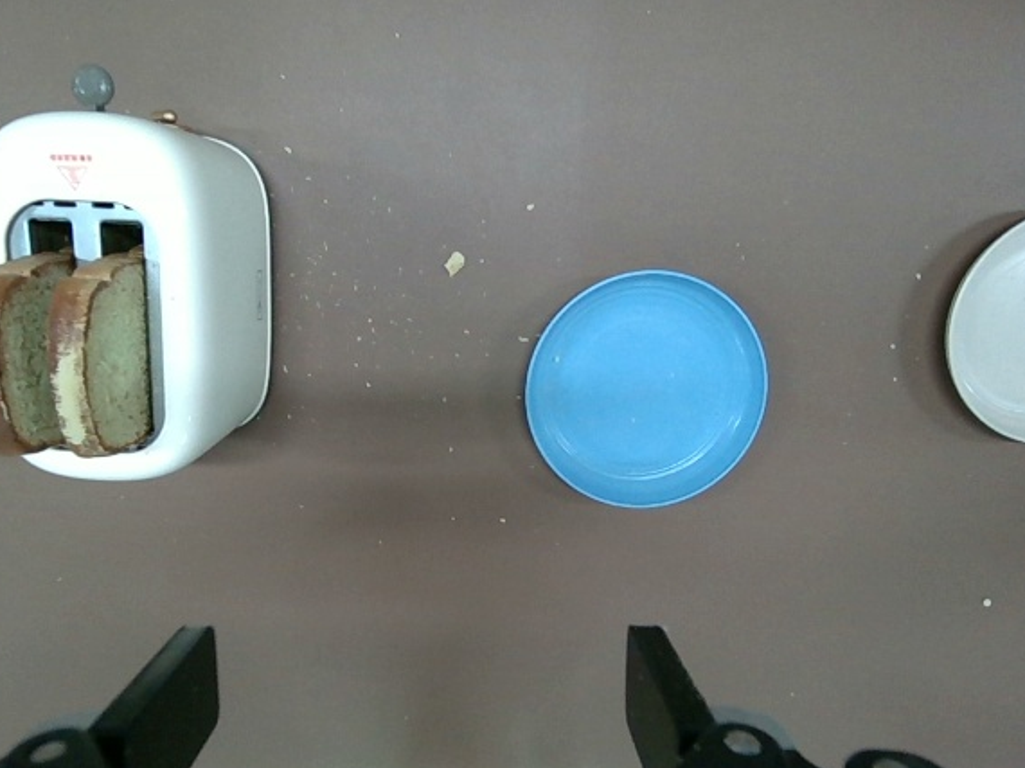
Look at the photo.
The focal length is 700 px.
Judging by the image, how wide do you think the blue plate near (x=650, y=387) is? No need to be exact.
Maybe 20 cm.
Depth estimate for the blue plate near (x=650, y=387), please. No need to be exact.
The blue plate near (x=650, y=387) sits about 58 cm away.
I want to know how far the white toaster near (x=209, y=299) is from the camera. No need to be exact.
43 cm, roughly.
